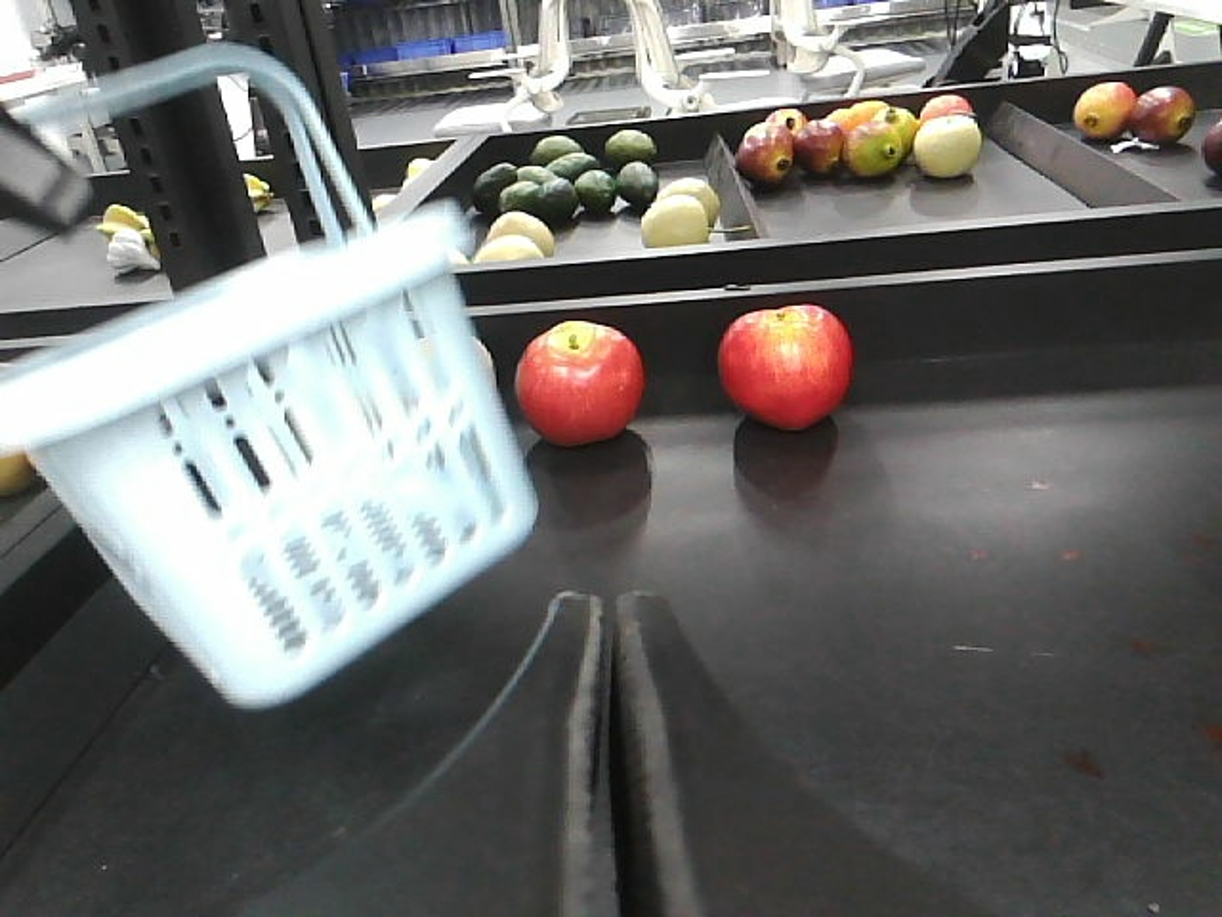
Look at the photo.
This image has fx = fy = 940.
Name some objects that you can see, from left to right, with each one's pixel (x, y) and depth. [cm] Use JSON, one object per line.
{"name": "green avocado", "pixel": [487, 188], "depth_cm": 133.2}
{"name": "green avocado", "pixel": [520, 195], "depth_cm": 128.2}
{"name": "green avocado", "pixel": [550, 148], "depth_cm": 148.6}
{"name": "green avocado", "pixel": [558, 199], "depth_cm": 126.3}
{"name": "green avocado", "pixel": [571, 165], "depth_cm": 139.1}
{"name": "red apple", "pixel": [579, 383], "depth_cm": 68.3}
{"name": "green avocado", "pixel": [596, 190], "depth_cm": 129.0}
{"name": "green avocado", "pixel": [636, 184], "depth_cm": 128.8}
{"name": "red apple", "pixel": [764, 153], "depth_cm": 130.5}
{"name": "red apple", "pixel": [787, 367], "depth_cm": 66.9}
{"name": "red apple", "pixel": [789, 117], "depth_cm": 141.1}
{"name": "red apple", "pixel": [818, 146], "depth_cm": 132.4}
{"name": "red apple", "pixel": [944, 104], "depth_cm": 138.2}
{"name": "red apple", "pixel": [1102, 111], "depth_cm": 131.1}
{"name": "red apple", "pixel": [1165, 115], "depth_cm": 124.7}

